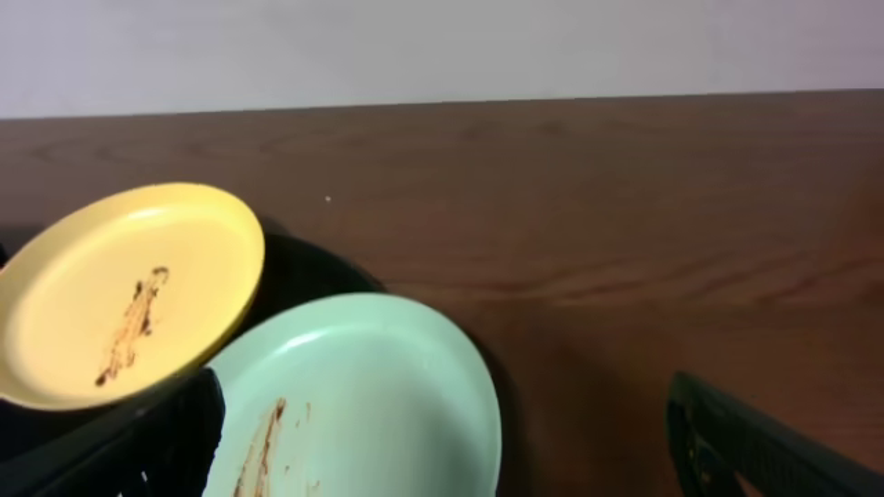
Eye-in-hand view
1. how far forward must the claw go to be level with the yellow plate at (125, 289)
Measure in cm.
21 cm from the fingertips.
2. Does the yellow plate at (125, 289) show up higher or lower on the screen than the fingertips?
In the camera image, the yellow plate at (125, 289) appears higher than the fingertips.
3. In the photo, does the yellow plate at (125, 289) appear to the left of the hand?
Yes
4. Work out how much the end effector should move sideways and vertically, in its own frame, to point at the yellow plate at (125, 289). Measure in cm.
Move 23 cm left and 9 cm down.
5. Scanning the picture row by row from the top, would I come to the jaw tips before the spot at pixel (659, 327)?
No.
